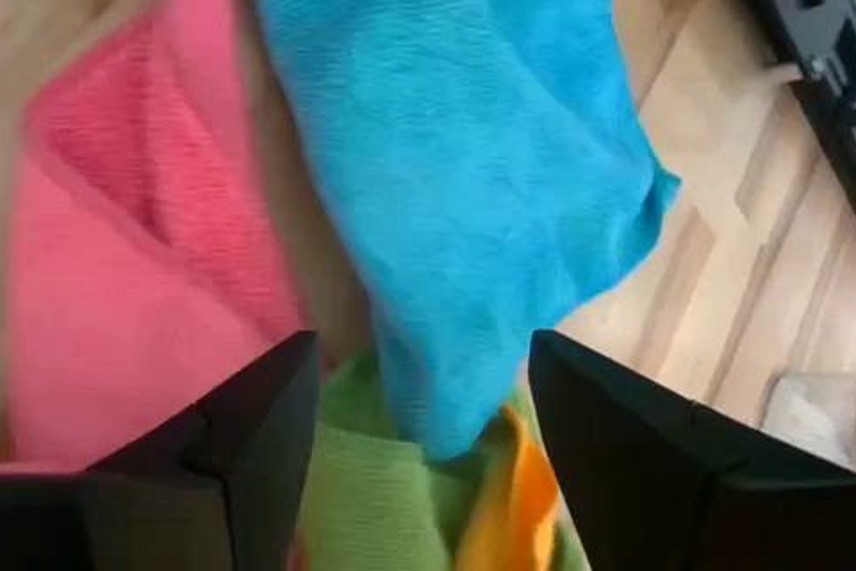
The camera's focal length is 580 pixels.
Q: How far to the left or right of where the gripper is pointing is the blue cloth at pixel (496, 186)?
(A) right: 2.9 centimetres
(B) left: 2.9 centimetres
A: A
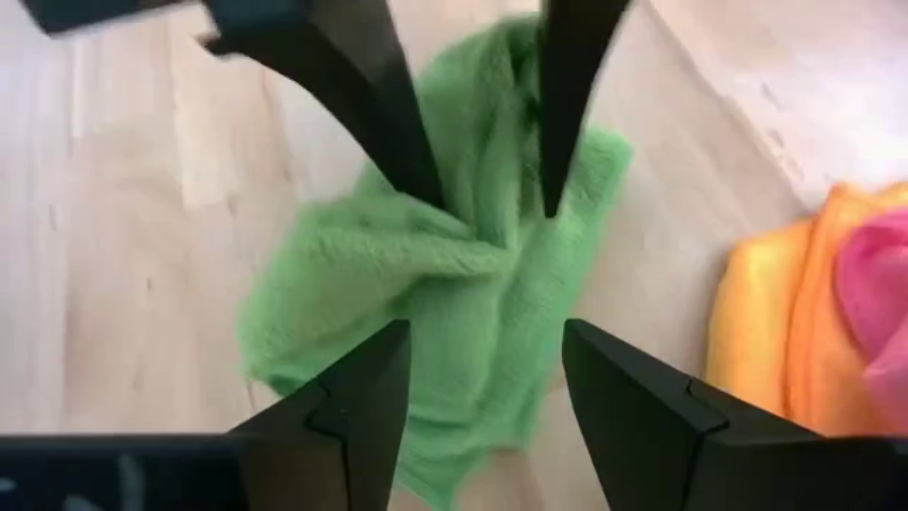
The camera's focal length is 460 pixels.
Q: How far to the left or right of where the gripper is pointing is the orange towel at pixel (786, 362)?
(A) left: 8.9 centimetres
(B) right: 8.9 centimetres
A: B
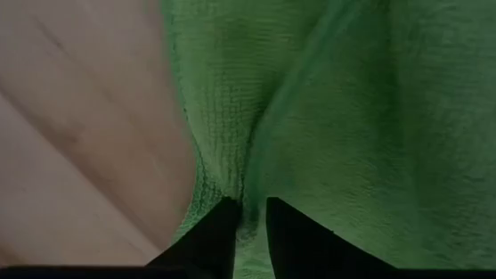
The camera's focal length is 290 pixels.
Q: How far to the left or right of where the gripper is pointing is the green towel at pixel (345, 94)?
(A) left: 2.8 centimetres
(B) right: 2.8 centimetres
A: B
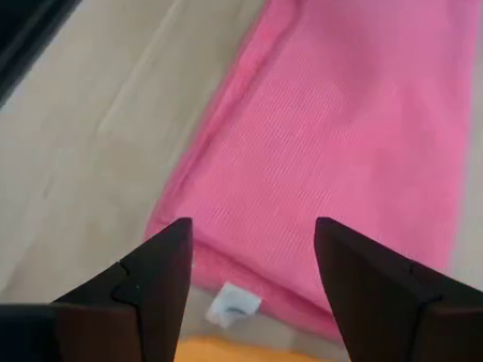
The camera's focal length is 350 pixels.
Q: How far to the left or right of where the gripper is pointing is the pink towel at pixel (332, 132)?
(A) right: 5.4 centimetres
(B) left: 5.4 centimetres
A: A
